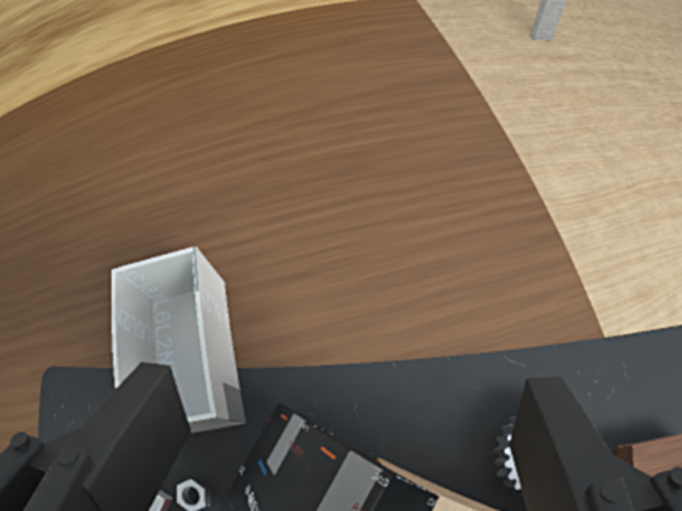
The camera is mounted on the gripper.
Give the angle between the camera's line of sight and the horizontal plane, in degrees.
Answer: 64
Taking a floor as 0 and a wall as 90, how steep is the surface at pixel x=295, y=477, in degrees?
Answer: 66
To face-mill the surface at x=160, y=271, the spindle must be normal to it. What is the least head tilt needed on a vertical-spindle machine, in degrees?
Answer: 90
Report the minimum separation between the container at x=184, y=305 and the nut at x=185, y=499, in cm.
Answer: 2.5
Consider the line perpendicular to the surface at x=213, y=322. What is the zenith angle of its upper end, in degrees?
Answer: 90
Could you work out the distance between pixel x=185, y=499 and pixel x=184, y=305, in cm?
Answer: 11.2
